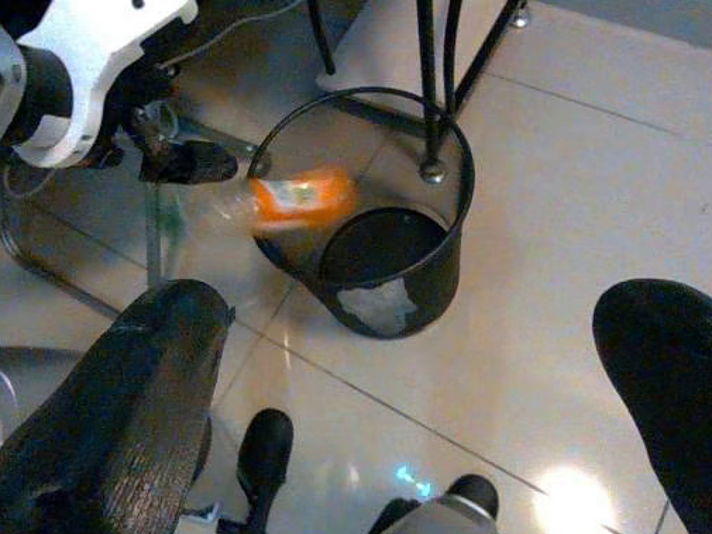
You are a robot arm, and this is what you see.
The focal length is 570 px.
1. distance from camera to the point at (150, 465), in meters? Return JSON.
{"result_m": 0.070}
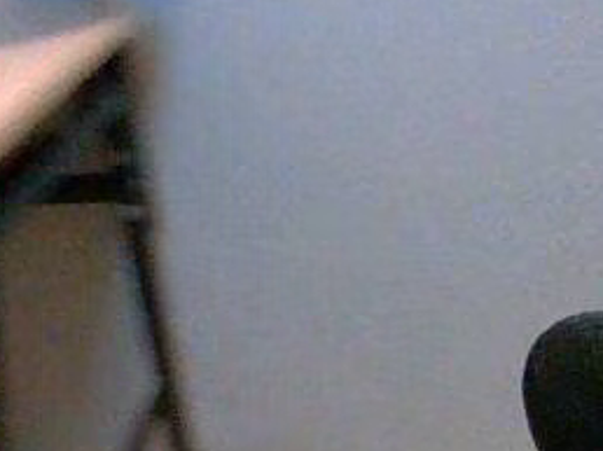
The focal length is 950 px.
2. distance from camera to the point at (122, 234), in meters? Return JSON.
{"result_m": 0.794}
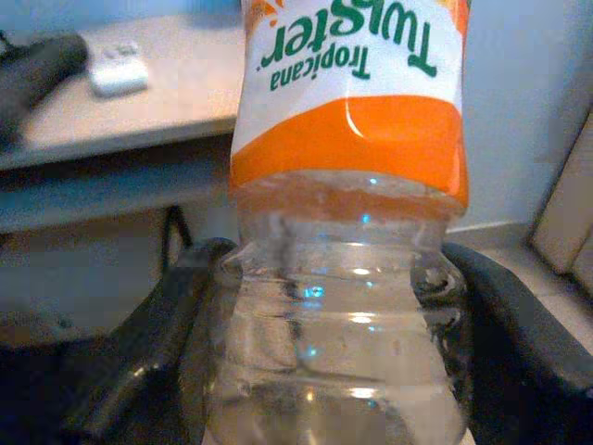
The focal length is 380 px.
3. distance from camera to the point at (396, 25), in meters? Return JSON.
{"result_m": 0.067}
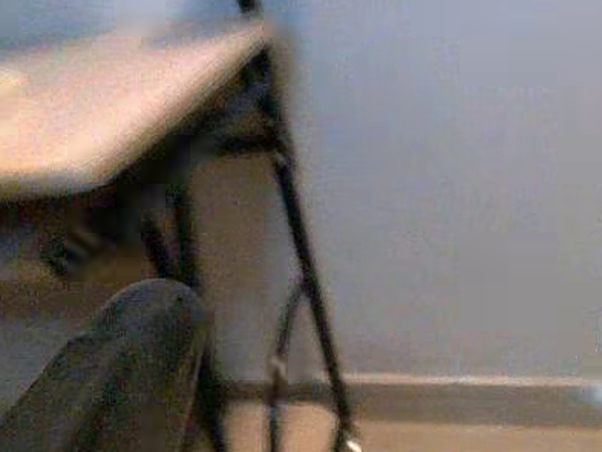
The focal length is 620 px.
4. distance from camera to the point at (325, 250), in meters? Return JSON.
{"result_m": 0.865}
